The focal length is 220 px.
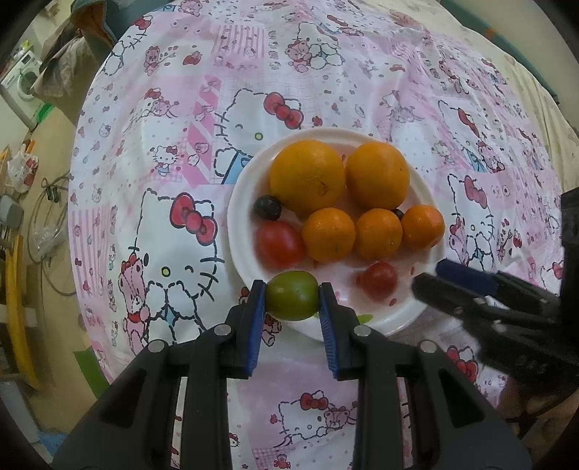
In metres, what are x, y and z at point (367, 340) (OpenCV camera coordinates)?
(0.028, 0.039, 0.071)

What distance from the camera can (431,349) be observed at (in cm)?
6.0

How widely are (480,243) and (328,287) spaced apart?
22.7 cm

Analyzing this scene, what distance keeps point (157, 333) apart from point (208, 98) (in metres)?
0.244

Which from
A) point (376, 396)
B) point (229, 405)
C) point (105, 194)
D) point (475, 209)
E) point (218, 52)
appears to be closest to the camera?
point (376, 396)

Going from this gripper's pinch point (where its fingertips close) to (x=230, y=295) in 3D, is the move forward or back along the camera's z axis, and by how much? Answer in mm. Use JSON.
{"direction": "forward", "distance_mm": 30}

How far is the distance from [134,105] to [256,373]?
314mm

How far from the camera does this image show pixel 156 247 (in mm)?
149

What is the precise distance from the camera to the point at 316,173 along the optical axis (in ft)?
0.516

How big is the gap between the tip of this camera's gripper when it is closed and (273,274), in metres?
0.039

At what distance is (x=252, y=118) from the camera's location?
0.702 ft

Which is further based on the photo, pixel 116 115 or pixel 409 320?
pixel 116 115

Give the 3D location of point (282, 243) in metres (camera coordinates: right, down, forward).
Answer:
(-0.006, 0.008, 0.162)

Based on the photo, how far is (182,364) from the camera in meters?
0.062

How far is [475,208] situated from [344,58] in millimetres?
273

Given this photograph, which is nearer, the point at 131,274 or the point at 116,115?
the point at 131,274

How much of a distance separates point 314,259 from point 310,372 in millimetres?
94

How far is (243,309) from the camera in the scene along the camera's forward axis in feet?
0.308

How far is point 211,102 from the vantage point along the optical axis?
21.0 centimetres

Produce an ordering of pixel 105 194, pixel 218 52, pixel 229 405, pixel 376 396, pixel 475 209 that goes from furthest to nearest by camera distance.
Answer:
pixel 218 52, pixel 475 209, pixel 105 194, pixel 229 405, pixel 376 396

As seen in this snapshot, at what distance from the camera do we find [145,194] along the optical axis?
0.514 feet

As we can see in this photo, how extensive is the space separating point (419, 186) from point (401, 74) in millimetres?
213

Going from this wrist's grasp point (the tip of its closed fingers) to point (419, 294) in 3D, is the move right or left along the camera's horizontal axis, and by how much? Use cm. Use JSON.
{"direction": "right", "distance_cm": 8.3}

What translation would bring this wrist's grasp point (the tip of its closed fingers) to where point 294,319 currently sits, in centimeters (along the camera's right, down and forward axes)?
(0.2, 1.2, -1.8)

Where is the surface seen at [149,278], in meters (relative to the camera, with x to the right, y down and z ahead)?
(-0.107, 0.036, 0.143)

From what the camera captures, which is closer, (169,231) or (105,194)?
(169,231)

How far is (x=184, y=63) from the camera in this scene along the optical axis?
0.694ft
